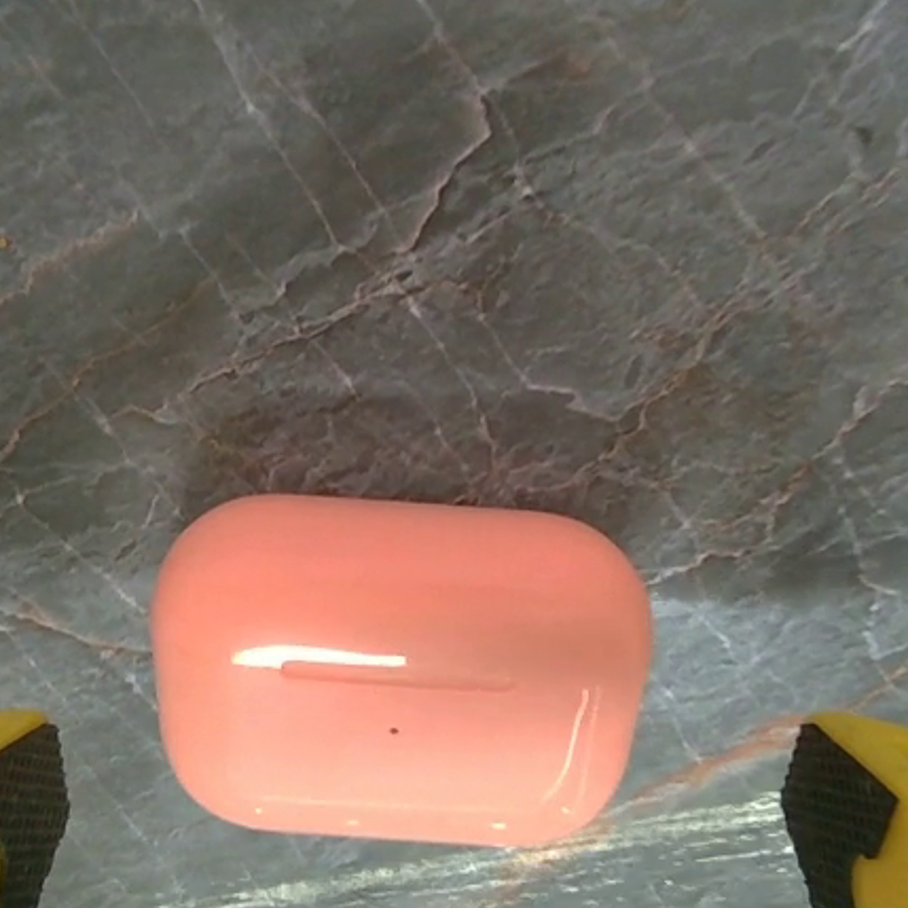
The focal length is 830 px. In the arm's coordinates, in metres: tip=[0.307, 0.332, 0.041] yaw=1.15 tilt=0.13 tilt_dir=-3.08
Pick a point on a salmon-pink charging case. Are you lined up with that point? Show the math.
Salmon-pink charging case: pixel (403, 667)
Where the gripper would land: (425, 740)
Gap right in the picture ≈ -0.003 m
Gap up in the picture ≈ 0.009 m
Picture right, in the arm's axes = (cos(yaw), sin(yaw)) = (cos(1.15), sin(1.15)) = (0.408, 0.913)
Picture up, in the arm's axes = (-sin(yaw), cos(yaw)) = (-0.913, 0.408)
Move = gap right × picture right + gap up × picture up = -0.003 × (0.408, 0.913) + 0.009 × (-0.913, 0.408) = (-0.009, 0.001) m
Goal = tip + move = (0.307, 0.332) + (-0.009, 0.001) = (0.298, 0.333) m
Distance to move = √((-0.009)² + 0.001²) = 0.009 m
Lined up (within 0.02 m)? 0.009 < 0.02, so yes
